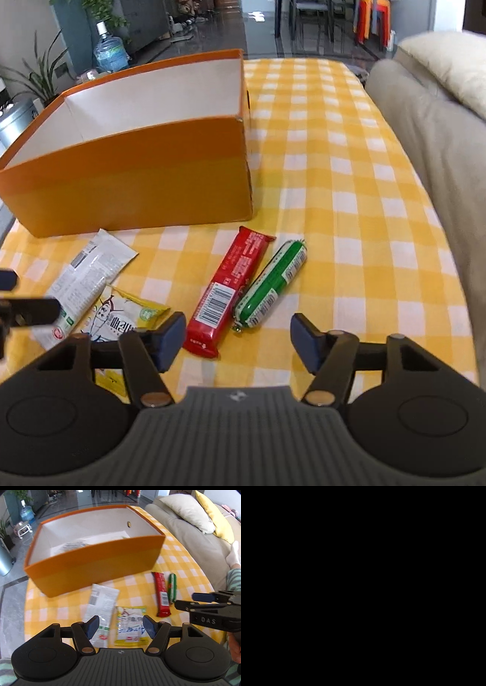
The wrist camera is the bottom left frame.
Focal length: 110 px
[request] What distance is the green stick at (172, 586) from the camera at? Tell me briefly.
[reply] Estimated at 253mm.
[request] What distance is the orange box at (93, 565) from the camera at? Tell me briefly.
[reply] Estimated at 209mm.
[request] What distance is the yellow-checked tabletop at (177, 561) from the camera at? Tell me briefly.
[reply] Estimated at 331mm.
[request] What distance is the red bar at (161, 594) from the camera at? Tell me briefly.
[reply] Estimated at 248mm.
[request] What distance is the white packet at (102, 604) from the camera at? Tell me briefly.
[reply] Estimated at 231mm.
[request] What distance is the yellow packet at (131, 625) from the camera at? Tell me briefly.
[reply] Estimated at 211mm.
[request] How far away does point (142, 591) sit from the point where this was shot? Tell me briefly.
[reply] Somewhere near 267mm.
